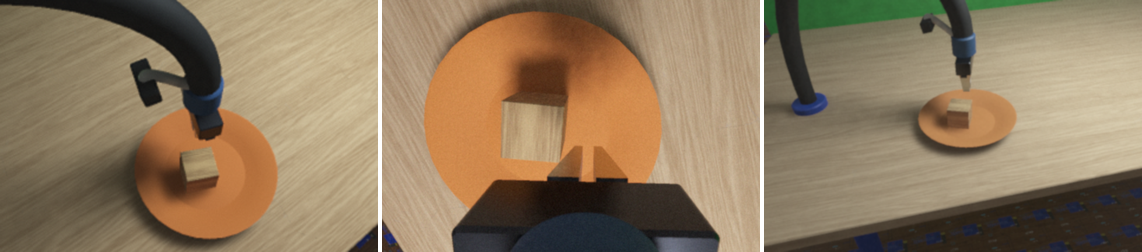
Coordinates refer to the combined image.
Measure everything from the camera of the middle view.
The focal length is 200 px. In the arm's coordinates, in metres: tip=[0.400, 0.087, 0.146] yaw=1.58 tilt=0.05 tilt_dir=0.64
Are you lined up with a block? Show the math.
Block: at (533, 126)
Spot straight below the gripper: (587, 128)
Gap right in the image ≈ -0.045 m
Gap up in the image ≈ 0.018 m
Image right, in the arm's axes = (cos(yaw), sin(yaw)) = (cos(1.58), sin(1.58)) = (-0.009, 1.000)
Image up, in the arm's axes = (-sin(yaw), cos(yaw)) = (-1.000, -0.009)
Move = gap right × image right + gap up × image up = -0.045 × (-0.009, 1.000) + 0.018 × (-1.000, -0.009) = (-0.018, -0.045) m
New position = tip + move = (0.400, 0.087) + (-0.018, -0.045) = (0.382, 0.042) m
Length of the move = √((-0.018)² + (-0.045)²) = 0.048 m
Lined up (within 0.02 m)? 0.048 ≥ 0.02, so no
